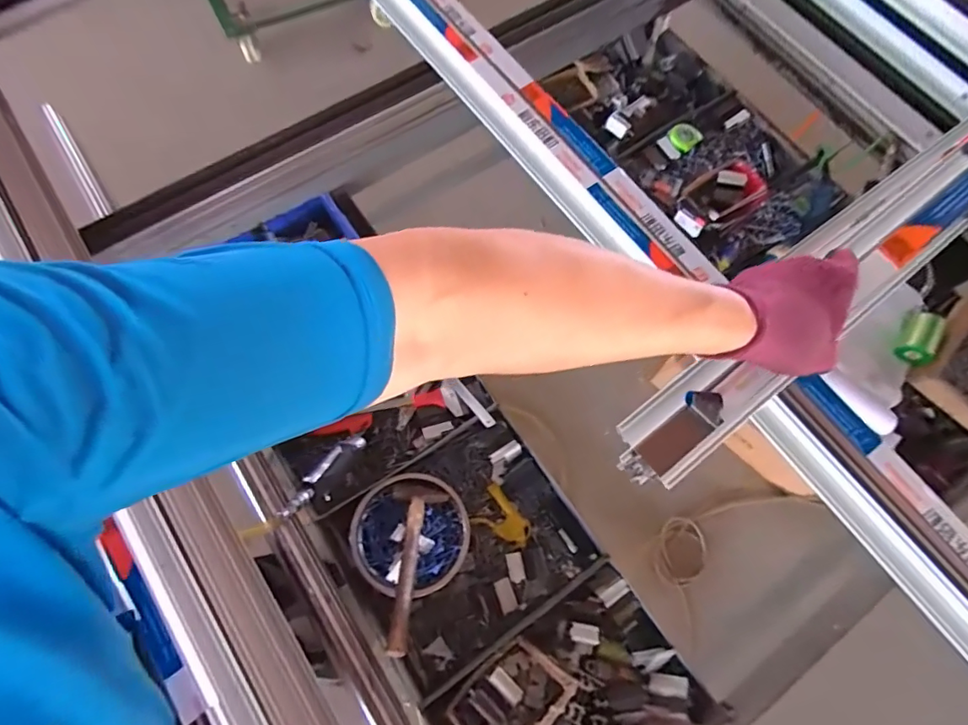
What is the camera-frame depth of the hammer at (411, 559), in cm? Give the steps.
Opposite edges: (416, 486), (405, 655)
Actual size across the view ≈ 27.3 cm
Size in the image = √((416 - 405)² + (655 - 486)²) = 169 px
Focal length ≈ 500 px
Depth = focal length · actual size / size in the image = 500 · 27.3 / 169 = 80.8 cm
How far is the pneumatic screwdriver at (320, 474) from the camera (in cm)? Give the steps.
Opposite edges: (278, 517), (361, 434)
Actual size across the view ≈ 19.8 cm
Size in the image = √((361 - 278)² + (517 - 434)²) = 117 px
Depth = focal length · actual size / size in the image = 500 · 19.8 / 117 = 84.6 cm
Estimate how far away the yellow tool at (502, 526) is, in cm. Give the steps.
Opposite edges: (472, 517), (525, 546)
Actual size across the view ≈ 11.3 cm
Size in the image = √((525 - 472)² + (546 - 517)²) = 60 px
Depth = focal length · actual size / size in the image = 500 · 11.3 / 60 = 94.2 cm
